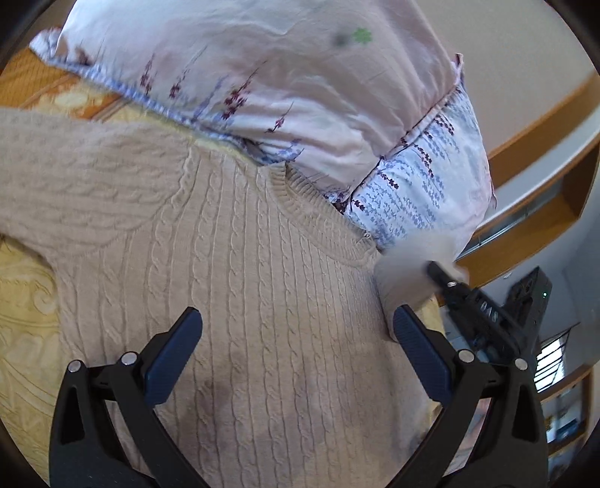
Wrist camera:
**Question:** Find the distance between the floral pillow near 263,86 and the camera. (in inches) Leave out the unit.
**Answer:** 7.6

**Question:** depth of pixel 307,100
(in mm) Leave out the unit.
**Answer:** 222

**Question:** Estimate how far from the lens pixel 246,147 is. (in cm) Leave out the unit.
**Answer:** 25.3

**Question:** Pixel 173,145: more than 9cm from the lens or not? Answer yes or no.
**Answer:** Yes.

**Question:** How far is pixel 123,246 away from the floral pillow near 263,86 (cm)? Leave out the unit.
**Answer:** 19.7

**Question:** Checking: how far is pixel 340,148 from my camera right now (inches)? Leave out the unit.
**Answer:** 10.7

